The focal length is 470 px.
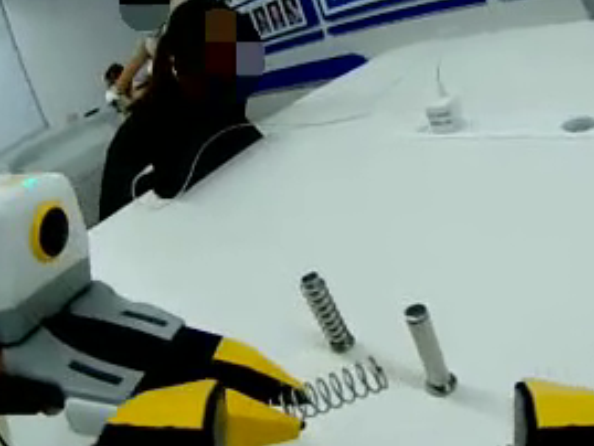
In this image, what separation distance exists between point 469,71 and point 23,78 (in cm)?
442.5

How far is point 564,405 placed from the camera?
77 mm

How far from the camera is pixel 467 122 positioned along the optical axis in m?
0.551

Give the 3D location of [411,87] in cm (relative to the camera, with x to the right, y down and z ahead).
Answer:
(20.5, -24.5, 79.3)

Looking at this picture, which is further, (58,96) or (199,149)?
(58,96)

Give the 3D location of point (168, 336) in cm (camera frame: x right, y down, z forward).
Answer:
(-6.3, 5.6, 21.6)

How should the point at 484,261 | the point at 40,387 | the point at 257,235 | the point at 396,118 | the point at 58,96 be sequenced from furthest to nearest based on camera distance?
1. the point at 58,96
2. the point at 396,118
3. the point at 257,235
4. the point at 484,261
5. the point at 40,387

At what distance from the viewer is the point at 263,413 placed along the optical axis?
17.6cm

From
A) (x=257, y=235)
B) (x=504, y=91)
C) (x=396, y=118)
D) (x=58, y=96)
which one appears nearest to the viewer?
(x=257, y=235)

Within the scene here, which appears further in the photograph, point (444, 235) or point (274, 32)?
point (274, 32)

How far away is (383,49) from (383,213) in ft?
8.339

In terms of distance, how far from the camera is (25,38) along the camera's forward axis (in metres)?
3.755

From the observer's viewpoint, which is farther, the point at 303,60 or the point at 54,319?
the point at 303,60

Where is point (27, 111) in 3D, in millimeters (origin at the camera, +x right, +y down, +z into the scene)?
(-2672, -975, 3894)

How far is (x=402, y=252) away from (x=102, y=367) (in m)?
0.254

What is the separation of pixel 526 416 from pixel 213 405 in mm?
68

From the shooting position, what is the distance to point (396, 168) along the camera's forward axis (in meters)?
0.513

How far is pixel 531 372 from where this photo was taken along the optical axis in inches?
8.53

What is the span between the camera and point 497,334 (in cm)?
25.0

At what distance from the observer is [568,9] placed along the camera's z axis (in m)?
1.734

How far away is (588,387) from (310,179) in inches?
17.13

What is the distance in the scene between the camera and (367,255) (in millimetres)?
385

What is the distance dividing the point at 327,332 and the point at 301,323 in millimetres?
48
